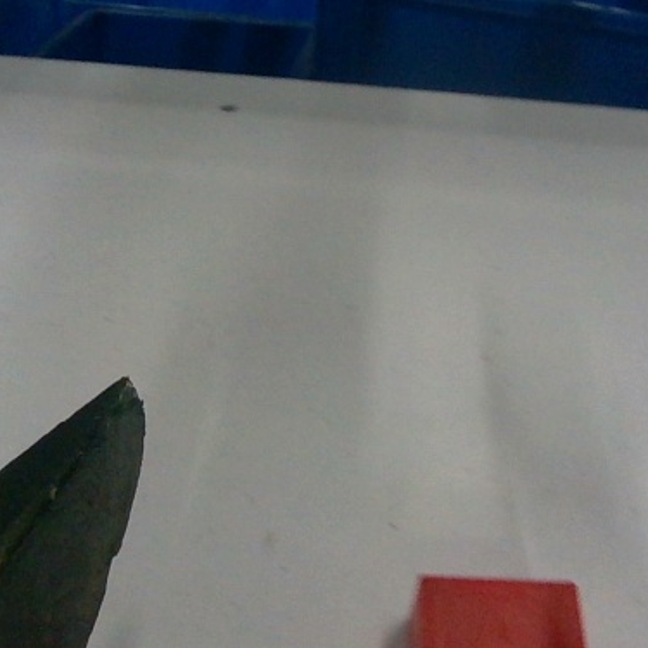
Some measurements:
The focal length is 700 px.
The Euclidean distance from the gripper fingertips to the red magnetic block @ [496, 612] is 64 millimeters.
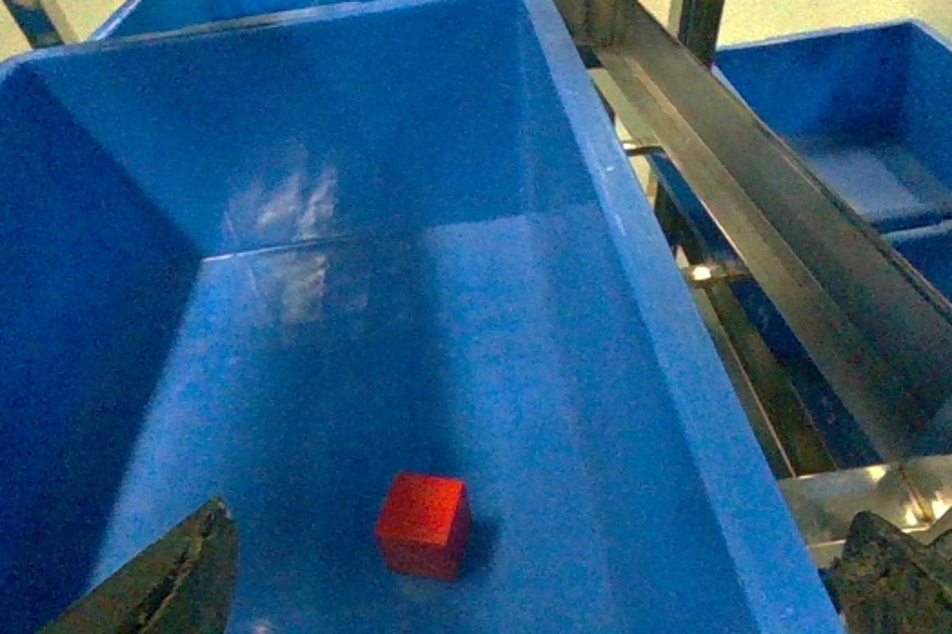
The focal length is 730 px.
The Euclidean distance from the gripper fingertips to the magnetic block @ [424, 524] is 232 millimeters.
